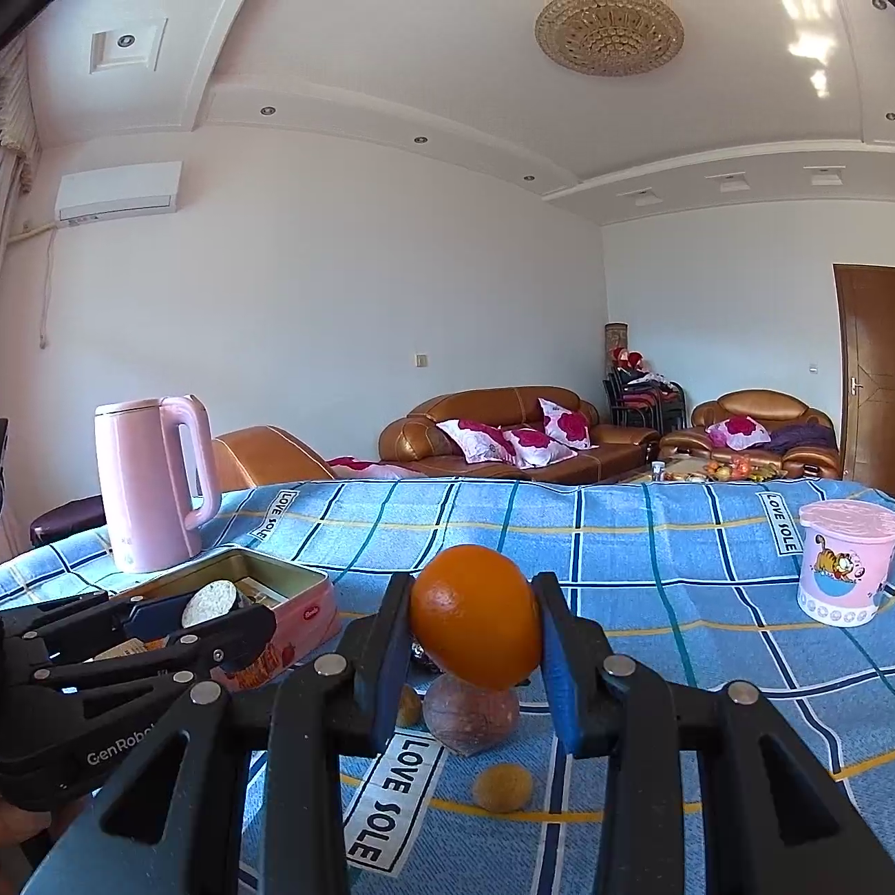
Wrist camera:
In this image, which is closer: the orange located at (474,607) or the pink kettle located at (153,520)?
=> orange
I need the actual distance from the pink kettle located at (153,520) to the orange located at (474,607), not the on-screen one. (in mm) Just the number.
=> 505
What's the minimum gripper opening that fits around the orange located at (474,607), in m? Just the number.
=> 0.031
